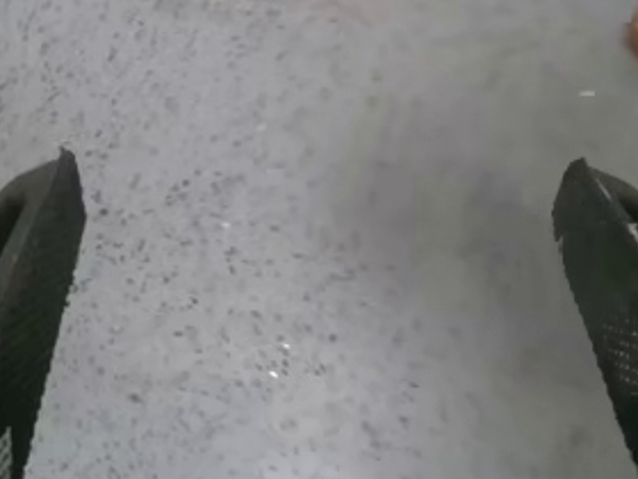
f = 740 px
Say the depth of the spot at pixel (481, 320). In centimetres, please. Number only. 32.1
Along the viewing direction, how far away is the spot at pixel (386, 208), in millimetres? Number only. 335
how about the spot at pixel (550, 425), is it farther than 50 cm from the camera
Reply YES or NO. NO.
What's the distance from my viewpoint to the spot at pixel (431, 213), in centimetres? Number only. 33.2
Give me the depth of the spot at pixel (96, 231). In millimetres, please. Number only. 346
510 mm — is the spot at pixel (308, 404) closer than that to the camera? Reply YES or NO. YES.
